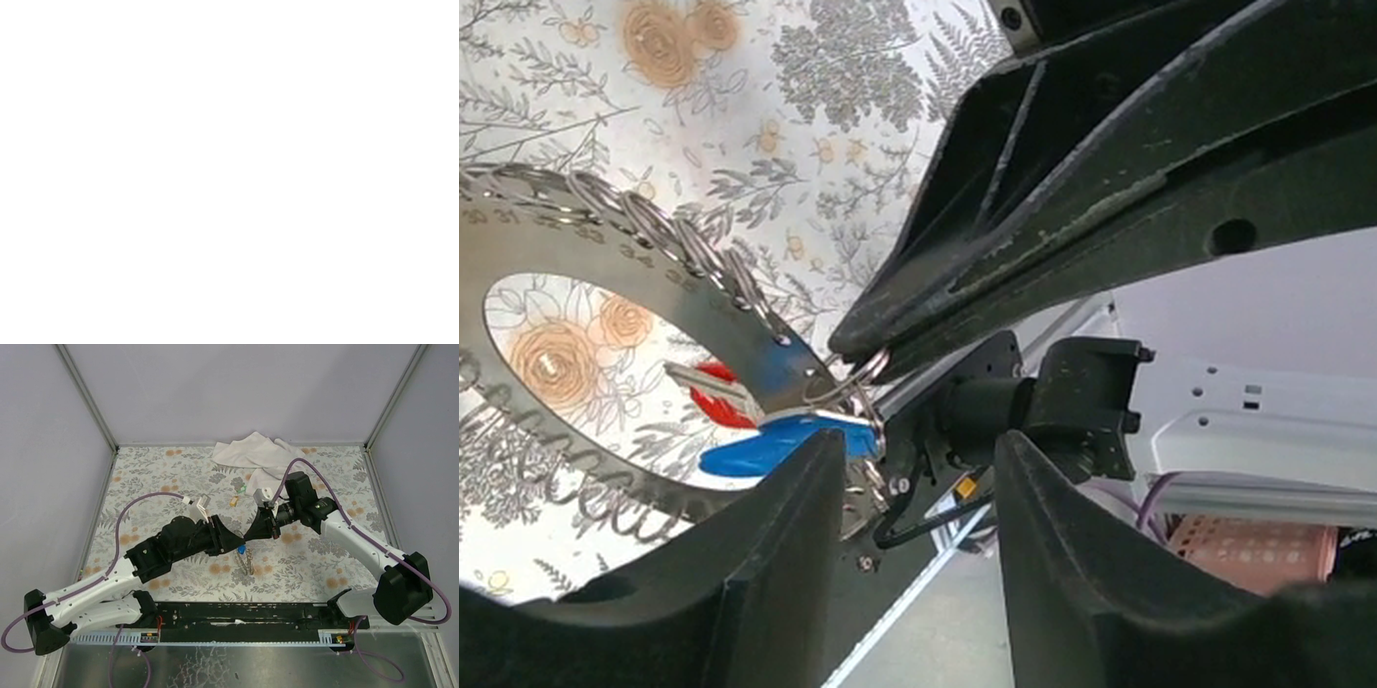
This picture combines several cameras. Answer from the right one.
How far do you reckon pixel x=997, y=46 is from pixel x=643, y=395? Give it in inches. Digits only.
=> 17.7
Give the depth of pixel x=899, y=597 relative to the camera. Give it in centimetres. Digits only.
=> 50.1
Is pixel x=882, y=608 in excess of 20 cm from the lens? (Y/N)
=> Y.
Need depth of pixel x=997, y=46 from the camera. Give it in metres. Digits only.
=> 0.654
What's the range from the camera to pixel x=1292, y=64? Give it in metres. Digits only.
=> 0.128
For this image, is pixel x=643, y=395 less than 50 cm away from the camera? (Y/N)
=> Y.
